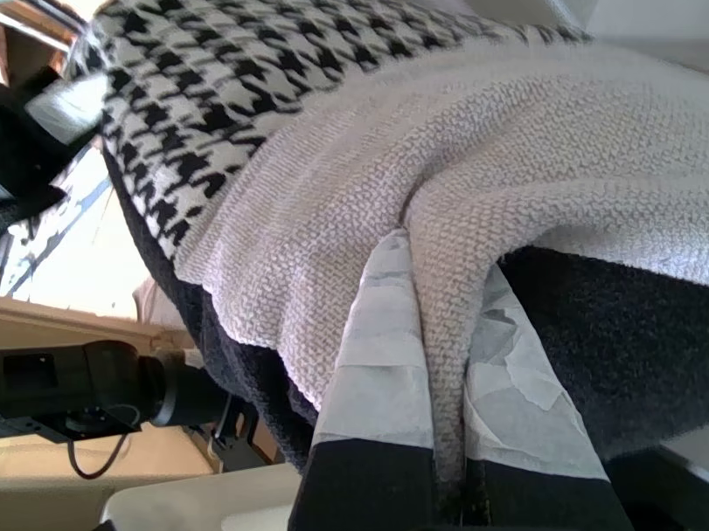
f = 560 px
Query: What's the as-the-crow-flies distance from the surface at (152,79) to the surface at (524,6)?
Result: About 71.9 centimetres
Query: What's the as-the-crow-flies distance from the surface at (557,3) to the surface at (140,143)?
Result: About 77.9 centimetres
Query: depth from camera for the surface at (152,79)
Result: About 25.5 centimetres
Query: I'd like the distance from the camera to the surface at (140,143).
Result: About 23.7 centimetres
